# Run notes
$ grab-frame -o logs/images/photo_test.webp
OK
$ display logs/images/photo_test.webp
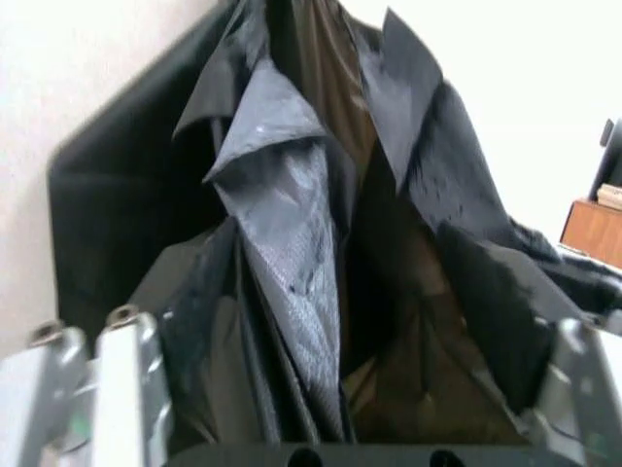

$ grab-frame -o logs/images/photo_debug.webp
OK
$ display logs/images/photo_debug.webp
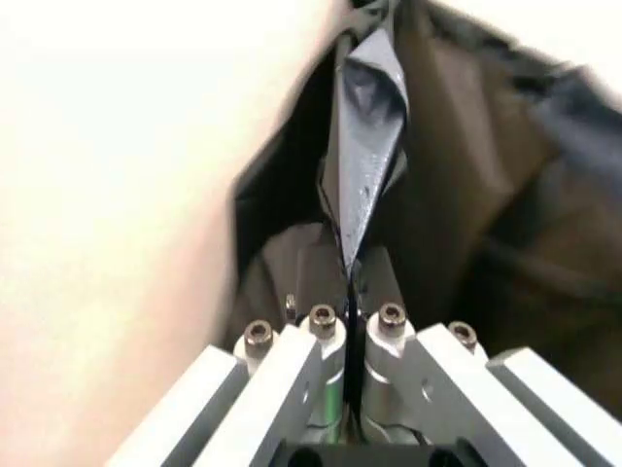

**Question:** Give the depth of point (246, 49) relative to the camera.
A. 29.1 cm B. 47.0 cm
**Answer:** A

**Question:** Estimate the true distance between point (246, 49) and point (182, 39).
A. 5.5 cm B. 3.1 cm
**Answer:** A

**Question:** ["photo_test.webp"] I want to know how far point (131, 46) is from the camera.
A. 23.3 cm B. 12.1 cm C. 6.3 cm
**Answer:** A

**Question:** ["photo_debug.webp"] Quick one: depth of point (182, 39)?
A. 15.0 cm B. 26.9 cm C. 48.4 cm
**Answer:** B

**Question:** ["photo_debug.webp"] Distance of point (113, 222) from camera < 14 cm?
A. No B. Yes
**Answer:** A

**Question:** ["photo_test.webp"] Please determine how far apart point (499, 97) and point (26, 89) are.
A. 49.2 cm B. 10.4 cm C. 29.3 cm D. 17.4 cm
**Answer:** A

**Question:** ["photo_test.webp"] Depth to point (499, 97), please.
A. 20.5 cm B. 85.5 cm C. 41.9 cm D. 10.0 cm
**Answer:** C

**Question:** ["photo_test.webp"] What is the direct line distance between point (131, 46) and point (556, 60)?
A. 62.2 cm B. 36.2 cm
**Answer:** A

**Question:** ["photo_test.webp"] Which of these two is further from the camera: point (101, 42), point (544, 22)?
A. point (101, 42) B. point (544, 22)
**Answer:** B

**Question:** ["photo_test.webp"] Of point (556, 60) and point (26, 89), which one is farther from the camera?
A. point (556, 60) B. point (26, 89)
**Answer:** A

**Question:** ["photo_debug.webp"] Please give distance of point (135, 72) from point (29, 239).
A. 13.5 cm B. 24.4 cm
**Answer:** A

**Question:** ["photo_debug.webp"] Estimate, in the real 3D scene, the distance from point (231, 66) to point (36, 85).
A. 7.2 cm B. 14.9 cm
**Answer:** B

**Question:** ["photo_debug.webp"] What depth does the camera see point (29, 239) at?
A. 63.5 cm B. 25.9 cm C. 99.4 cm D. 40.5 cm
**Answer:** B

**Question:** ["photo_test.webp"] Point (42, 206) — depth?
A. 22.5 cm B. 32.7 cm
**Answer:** A

